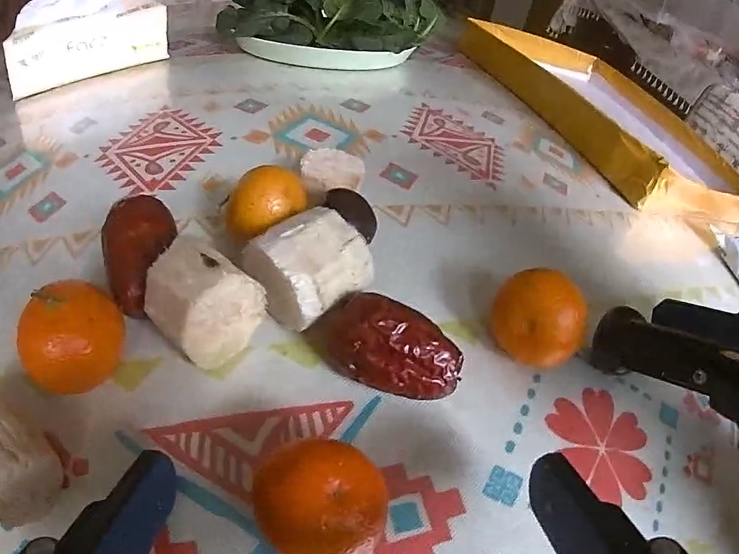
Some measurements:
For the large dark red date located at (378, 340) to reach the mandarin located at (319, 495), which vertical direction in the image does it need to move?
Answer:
down
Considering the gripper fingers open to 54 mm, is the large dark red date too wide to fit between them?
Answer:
no
